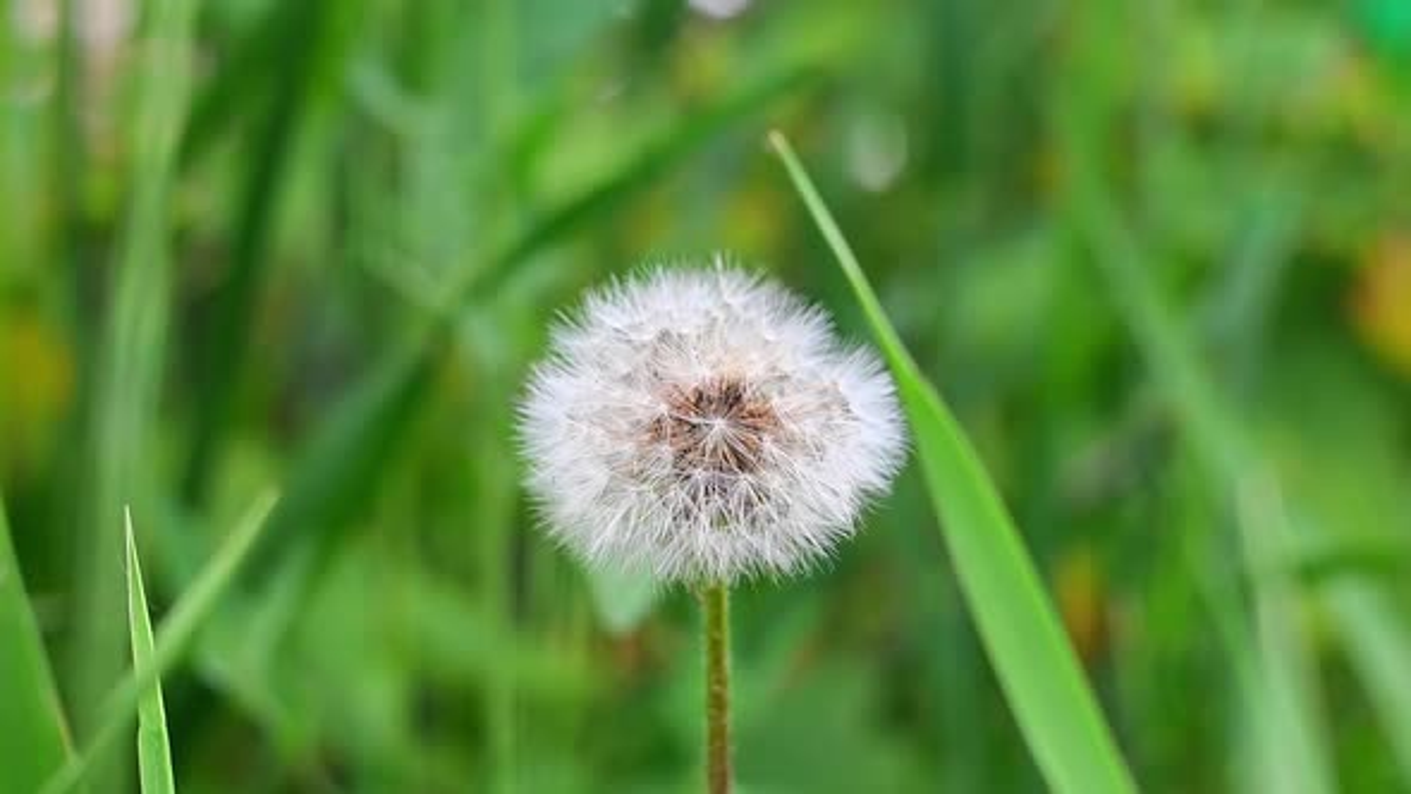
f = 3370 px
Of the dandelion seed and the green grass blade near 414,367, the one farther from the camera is the green grass blade.
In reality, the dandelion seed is four centimetres wide.
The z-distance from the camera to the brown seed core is thirty-six centimetres.
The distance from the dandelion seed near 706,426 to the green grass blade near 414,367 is thirteen centimetres.
